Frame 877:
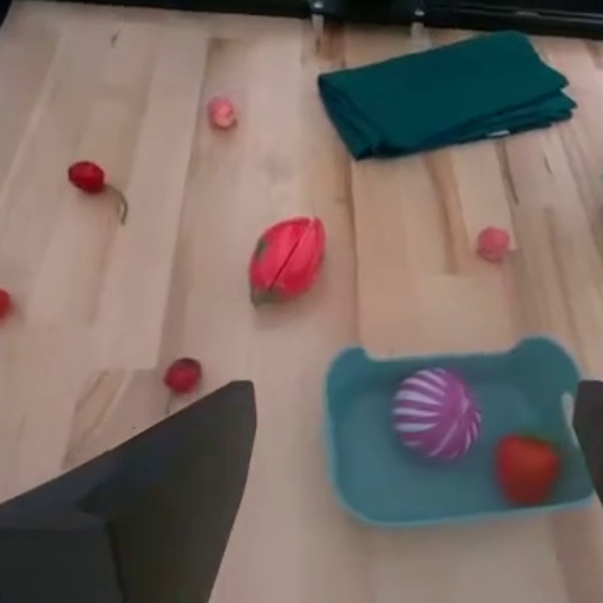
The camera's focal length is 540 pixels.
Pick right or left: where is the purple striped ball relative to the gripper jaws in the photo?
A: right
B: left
A

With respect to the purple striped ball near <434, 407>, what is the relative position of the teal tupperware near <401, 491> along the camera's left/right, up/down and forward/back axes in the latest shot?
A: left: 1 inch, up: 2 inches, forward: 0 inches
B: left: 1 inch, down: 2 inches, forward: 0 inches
B

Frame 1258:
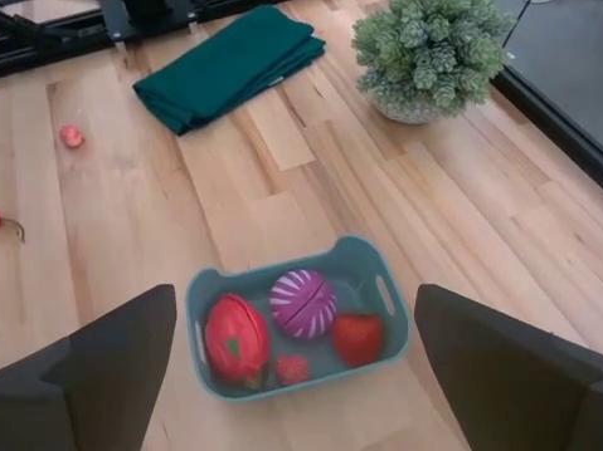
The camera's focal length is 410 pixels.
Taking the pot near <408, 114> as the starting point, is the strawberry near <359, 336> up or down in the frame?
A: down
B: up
A

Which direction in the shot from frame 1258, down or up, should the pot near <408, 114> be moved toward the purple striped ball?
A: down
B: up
A

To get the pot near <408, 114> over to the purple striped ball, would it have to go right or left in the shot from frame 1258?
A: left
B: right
A

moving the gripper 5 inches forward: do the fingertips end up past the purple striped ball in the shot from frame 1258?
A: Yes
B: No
B

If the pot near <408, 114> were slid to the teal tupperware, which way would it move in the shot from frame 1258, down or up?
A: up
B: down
B

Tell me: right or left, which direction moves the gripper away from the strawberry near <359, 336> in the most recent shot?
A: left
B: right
A

